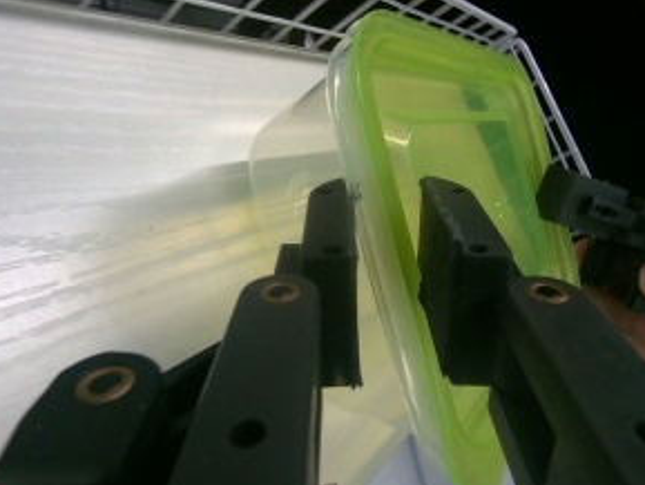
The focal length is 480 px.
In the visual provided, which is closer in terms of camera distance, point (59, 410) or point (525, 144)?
point (59, 410)

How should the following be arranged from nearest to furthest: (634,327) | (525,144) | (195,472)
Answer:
(195,472)
(525,144)
(634,327)

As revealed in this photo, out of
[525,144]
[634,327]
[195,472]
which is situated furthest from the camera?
[634,327]

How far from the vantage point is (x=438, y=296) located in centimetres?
9.3

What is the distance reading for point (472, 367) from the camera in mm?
88

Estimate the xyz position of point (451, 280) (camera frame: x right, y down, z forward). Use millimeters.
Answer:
(23, 7, 83)

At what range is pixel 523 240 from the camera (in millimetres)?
209

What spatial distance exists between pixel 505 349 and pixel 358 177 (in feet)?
0.210

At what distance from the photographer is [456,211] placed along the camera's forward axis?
3.75 inches

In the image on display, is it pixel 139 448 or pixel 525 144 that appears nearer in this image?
pixel 139 448

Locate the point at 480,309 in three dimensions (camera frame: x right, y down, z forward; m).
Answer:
(0.028, 0.012, 0.083)

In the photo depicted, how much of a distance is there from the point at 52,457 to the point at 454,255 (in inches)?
2.46

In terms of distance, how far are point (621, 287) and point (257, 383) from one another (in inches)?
9.79

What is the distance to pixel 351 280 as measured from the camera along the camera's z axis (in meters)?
0.085

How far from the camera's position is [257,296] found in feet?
0.248

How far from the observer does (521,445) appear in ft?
0.231

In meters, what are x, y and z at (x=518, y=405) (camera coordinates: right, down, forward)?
(0.030, 0.025, 0.073)

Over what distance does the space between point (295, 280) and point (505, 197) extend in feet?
0.501

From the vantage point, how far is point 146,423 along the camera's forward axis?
56 millimetres

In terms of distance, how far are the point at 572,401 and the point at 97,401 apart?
55mm

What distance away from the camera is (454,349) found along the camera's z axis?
0.087 m

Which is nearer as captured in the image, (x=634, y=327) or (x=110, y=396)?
(x=110, y=396)

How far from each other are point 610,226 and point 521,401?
168 mm
